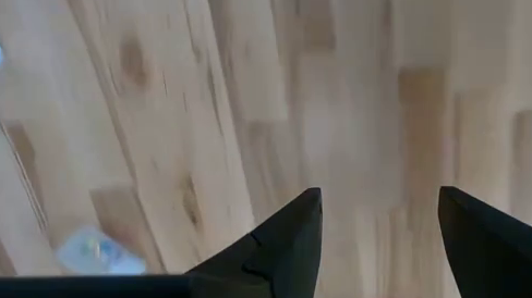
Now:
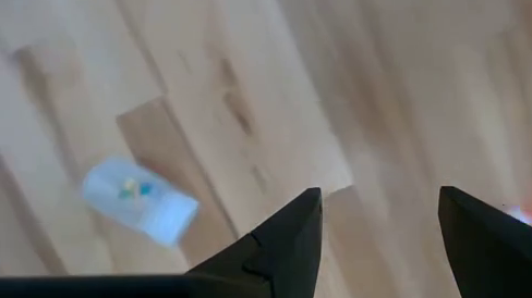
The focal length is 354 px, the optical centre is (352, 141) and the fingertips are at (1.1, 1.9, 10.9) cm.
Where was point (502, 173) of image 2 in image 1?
[366, 282]
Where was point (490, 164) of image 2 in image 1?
[360, 278]
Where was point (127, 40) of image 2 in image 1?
[111, 140]
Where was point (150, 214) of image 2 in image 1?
[107, 269]
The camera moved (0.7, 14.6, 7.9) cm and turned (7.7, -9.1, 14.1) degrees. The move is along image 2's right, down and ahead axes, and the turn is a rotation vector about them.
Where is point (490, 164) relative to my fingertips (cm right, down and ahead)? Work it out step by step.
Same point in image 1: (360, 278)
Lens distortion: small
With the camera's turn undone = (360, 278) rotated by (-7.7, 9.1, -14.1) degrees = (462, 326)
Parallax in y = 326 - 164 = 162 px
Pixels from centre = 326 - 141 = 185 px
Depth = (focal length * move down - pixels from centre * move ahead) / parallax = (354 * 14.6 - 185 * 7.9) / 162 = (5168.4 - 1461.5) / 162 = 3706.9 / 162 = 22.9 cm
Right of the camera = (x - centre x) * depth / focal length = (490 - 352) * 22.9 / 354 = 8.9 cm
Down from the camera = (y - centre y) * depth / focal length = (164 - 141) * 22.9 / 354 = 1.5 cm
Offset = (right, down, depth) - fingertips = (8.9, 1.5, 22.9) - (1.1, 1.9, 10.9) = (7.8, -0.4, 12.0) cm
Would closing now pinch that exact spot? no
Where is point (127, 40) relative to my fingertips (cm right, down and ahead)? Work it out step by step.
Same point in image 1: (111, 140)
Lens distortion: small
With the camera's turn undone = (111, 140) rotated by (-7.7, 9.1, -14.1) degrees = (194, 234)
Parallax in y = 234 - 40 = 194 px
Pixels from centre = 234 - 141 = 93 px
Depth = (focal length * move down - pixels from centre * move ahead) / parallax = (354 * 14.6 - 93 * 7.9) / 194 = (5168.4 - 734.7) / 194 = 4433.7 / 194 = 22.9 cm
Right of the camera ≈ -14.8 cm
Down from the camera ≈ -6.6 cm
Offset = (right, down, depth) - fingertips = (-14.8, -6.6, 22.9) - (1.1, 1.9, 10.9) = (-15.9, -8.5, 12.0) cm
Would closing now pinch that exact spot? no
